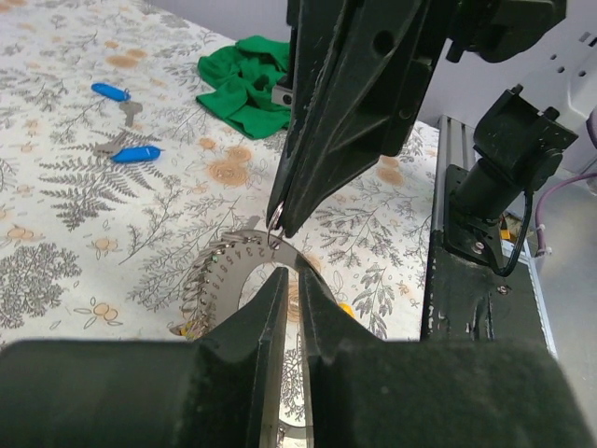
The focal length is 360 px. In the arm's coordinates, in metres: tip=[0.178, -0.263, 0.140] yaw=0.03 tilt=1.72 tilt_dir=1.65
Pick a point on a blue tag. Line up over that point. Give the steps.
Blue tag: at (106, 91)
Spot straight below the gripper: (237, 403)
Gap right in the image ≈ -0.208 m
Gap up in the image ≈ 0.335 m
Image right, in the arm's axes = (cos(yaw), sin(yaw)) = (cos(0.03), sin(0.03)) = (1.000, 0.030)
Image up, in the arm's axes = (-sin(yaw), cos(yaw)) = (-0.030, 1.000)
Move = gap right × image right + gap up × image up = -0.208 × (1.000, 0.030) + 0.335 × (-0.030, 1.000) = (-0.218, 0.329) m
Goal = tip + move = (0.178, -0.263) + (-0.218, 0.329) = (-0.040, 0.066) m
Distance to move = √((-0.218)² + 0.329²) = 0.395 m
Lined up before moving (within 0.02 m)? 0.395 ≥ 0.02, so no
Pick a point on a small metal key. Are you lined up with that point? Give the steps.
Small metal key: at (131, 107)
Spot straight below the gripper: (237, 403)
Gap right in the image ≈ -0.173 m
Gap up in the image ≈ 0.318 m
Image right, in the arm's axes = (cos(yaw), sin(yaw)) = (cos(0.03), sin(0.03)) = (1.000, 0.030)
Image up, in the arm's axes = (-sin(yaw), cos(yaw)) = (-0.030, 1.000)
Move = gap right × image right + gap up × image up = -0.173 × (1.000, 0.030) + 0.318 × (-0.030, 1.000) = (-0.183, 0.313) m
Goal = tip + move = (0.178, -0.263) + (-0.183, 0.313) = (-0.005, 0.050) m
Distance to move = √((-0.183)² + 0.313²) = 0.363 m
Lined up (within 0.02 m)? 0.363 ≥ 0.02, so no
